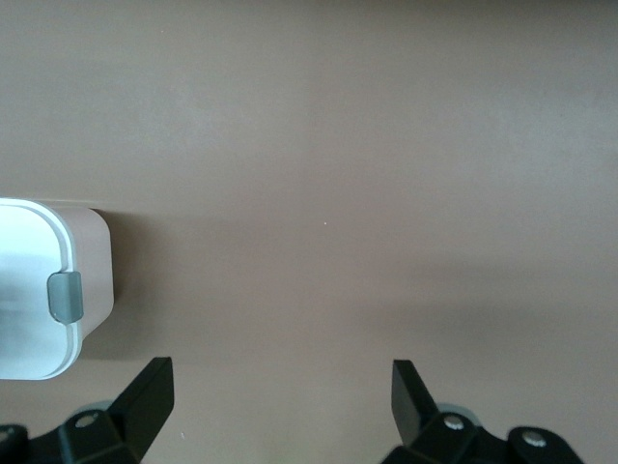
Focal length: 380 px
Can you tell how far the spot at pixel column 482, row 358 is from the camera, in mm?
627 millimeters or so.
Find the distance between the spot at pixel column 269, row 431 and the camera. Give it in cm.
It's 65.6 centimeters away.
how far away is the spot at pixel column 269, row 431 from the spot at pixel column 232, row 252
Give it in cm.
I'd say 32.7 centimeters.
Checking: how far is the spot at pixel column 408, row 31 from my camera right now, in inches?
About 21.7 inches from the camera.
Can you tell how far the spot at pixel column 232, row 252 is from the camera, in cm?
60.8 centimeters from the camera.
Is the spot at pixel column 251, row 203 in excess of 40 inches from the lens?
no
